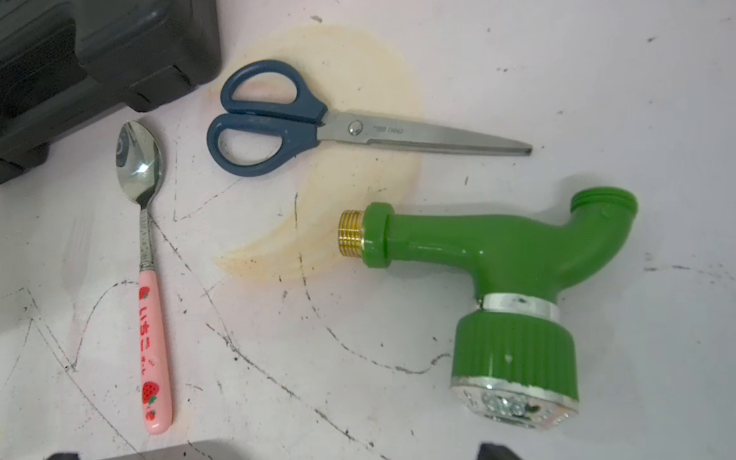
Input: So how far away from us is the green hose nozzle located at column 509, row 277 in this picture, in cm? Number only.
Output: 16.9
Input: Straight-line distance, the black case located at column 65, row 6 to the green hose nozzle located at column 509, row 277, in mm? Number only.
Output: 286
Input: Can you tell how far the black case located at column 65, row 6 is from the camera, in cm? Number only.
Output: 23.3
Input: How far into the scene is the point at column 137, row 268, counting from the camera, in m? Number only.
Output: 0.237
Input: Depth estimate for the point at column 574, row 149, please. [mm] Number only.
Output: 204
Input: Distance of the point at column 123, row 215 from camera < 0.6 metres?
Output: Yes
